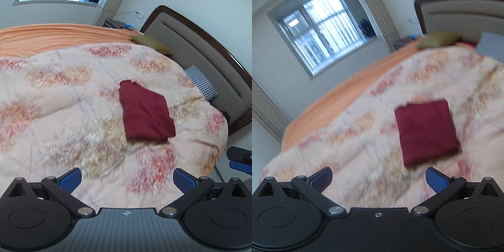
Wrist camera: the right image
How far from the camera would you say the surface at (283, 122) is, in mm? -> Approximately 2460 mm
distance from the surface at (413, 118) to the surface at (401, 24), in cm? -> Approximately 249.2 cm
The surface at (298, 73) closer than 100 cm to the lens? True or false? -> False
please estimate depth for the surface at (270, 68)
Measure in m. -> Approximately 1.981 m
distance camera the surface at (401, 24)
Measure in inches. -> Approximately 86.7 in
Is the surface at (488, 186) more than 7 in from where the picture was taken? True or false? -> False
